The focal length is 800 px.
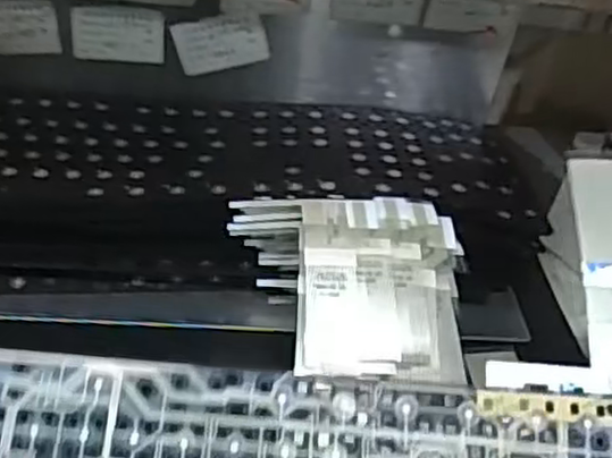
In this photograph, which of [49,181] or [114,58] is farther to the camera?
[114,58]

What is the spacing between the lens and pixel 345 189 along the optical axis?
461 mm

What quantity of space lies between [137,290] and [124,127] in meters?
0.114

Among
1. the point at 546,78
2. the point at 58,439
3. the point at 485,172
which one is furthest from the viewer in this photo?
the point at 546,78

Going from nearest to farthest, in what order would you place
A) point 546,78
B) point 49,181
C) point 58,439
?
point 58,439, point 49,181, point 546,78

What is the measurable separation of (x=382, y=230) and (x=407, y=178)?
0.195 ft

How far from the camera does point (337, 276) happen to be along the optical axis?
1.354 ft

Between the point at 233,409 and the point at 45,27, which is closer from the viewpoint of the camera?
the point at 233,409

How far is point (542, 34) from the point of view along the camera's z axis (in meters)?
0.679

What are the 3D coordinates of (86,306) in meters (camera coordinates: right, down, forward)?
(-0.127, 0.045, 0.459)

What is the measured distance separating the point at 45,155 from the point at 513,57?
41.7cm

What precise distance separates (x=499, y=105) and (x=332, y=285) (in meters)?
0.393

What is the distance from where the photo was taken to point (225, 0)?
514 mm

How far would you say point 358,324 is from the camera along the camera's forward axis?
404mm

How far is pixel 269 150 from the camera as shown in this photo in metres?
0.501

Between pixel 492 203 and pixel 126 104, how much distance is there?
25.5 cm

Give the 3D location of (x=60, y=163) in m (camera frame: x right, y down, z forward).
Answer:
(-0.150, -0.040, 0.478)

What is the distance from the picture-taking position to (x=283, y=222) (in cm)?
44.5

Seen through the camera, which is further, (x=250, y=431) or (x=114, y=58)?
(x=114, y=58)

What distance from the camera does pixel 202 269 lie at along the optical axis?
48.4 cm

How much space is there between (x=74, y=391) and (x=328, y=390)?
9.8cm

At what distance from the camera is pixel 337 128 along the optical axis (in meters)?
0.533

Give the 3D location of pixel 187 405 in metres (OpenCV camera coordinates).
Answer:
(-0.045, 0.067, 0.305)
